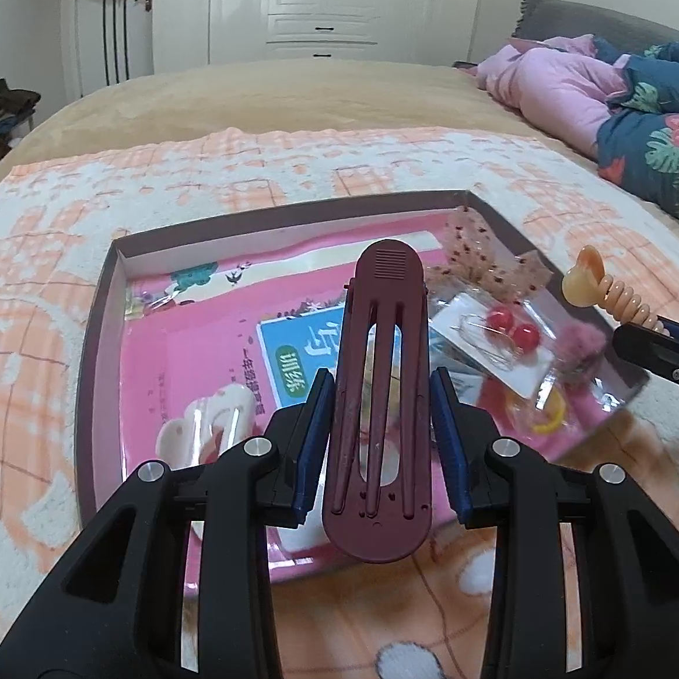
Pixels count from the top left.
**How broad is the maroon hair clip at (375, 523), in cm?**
I'd put it at 2.9 cm.

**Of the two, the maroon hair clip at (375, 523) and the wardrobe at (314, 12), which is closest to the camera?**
The maroon hair clip sits closer.

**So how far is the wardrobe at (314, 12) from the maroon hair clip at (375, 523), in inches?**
The distance is about 105.6 in.

